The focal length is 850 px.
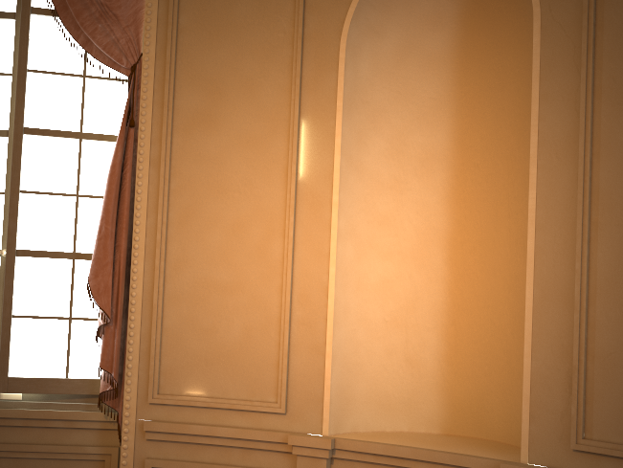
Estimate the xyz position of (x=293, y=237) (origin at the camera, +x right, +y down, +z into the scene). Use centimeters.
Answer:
(-8, 2, 395)

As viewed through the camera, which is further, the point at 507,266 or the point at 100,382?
the point at 100,382

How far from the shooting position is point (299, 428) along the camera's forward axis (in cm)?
386

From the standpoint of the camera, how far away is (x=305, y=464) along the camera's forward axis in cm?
377

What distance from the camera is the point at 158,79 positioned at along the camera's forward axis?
4.24 meters

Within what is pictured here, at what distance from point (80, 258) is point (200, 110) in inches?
38.9

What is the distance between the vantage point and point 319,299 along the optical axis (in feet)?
12.7

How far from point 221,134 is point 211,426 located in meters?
1.40

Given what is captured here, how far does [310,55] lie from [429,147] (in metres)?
0.72

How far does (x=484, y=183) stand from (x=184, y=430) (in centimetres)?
184

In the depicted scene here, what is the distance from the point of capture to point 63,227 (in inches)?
172

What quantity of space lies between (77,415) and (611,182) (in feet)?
9.24

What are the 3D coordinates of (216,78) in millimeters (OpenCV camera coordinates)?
(-460, -753, 4178)

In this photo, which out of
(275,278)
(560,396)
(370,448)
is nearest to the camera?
(560,396)

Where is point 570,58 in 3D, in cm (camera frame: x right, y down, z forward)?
(101, -68, 332)

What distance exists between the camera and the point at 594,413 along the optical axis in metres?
3.10

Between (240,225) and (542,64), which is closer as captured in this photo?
(542,64)

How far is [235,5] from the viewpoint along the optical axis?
165 inches

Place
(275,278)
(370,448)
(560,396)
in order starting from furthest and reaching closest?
(275,278) → (370,448) → (560,396)

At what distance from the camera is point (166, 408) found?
4.07m

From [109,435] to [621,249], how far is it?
2.70 meters

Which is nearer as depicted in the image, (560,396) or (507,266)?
(560,396)

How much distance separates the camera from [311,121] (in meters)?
3.99
